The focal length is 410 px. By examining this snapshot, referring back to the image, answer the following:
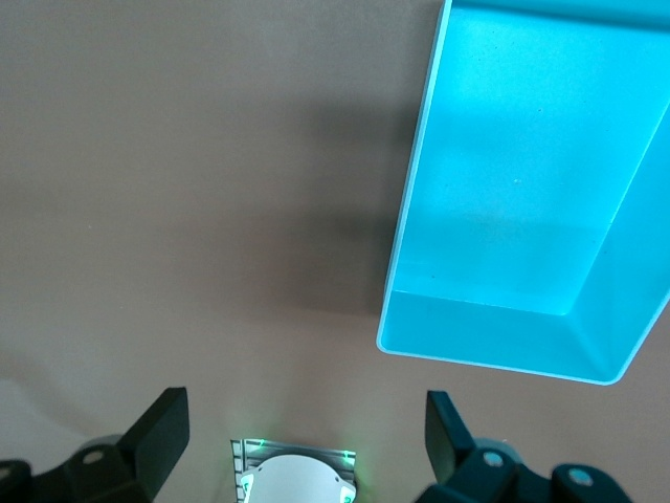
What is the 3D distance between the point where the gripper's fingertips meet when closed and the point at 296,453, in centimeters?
53.6

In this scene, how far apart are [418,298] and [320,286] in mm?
116

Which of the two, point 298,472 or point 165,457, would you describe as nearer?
point 165,457

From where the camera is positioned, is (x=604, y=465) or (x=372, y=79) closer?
(x=372, y=79)

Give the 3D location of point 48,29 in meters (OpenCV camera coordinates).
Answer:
(-0.275, -0.212, 0.383)

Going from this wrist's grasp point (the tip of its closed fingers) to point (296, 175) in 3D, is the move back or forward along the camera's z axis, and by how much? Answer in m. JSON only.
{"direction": "forward", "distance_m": 0.264}

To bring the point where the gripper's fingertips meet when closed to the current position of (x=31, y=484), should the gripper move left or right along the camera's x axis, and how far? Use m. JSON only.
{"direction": "left", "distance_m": 0.067}

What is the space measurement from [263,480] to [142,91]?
55.1 cm

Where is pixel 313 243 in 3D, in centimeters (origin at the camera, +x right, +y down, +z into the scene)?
(-2.7, -1.1, 46.3)

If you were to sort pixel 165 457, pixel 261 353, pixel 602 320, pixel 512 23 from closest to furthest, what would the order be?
1. pixel 165 457
2. pixel 512 23
3. pixel 602 320
4. pixel 261 353

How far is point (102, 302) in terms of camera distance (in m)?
0.527

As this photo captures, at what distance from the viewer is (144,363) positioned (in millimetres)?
571

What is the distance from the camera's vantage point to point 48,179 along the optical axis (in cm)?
45.4

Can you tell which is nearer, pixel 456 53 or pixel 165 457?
pixel 165 457

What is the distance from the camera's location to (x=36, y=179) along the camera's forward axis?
17.89 inches

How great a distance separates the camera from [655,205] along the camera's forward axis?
14.66 inches

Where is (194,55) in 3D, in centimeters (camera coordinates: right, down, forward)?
(-13.6, -18.8, 38.2)

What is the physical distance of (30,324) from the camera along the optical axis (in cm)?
55.6

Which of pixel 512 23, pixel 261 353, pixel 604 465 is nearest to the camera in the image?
pixel 512 23

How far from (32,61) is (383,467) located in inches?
27.08

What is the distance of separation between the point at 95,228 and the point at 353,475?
0.526m

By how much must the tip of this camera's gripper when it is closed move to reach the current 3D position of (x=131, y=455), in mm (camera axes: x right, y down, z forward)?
(-47, -3, -51)

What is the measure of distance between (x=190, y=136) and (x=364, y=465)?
541mm

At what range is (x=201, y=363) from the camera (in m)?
0.562

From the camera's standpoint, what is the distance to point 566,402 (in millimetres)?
541

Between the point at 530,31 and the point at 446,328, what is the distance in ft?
0.956

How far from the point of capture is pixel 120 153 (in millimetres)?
433
